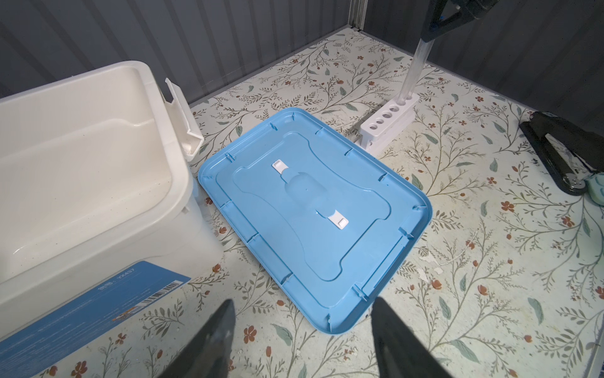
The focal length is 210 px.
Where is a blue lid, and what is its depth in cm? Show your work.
Pixel: (330, 219)
Endpoints: (255, 126), (387, 282)
Apparent size = √((387 − 255)² + (282 − 126)²) = 204 px
True size ≈ 34.1 cm
Distance = focal length × true size / apparent size = 210 × 34.1 / 204 = 35.1 cm
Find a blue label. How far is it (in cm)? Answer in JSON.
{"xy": [80, 320], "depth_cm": 20.2}
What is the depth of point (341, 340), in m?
0.252
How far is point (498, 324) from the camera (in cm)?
25.5
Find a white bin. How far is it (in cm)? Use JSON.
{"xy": [99, 209], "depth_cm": 34.5}
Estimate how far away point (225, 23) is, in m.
0.473
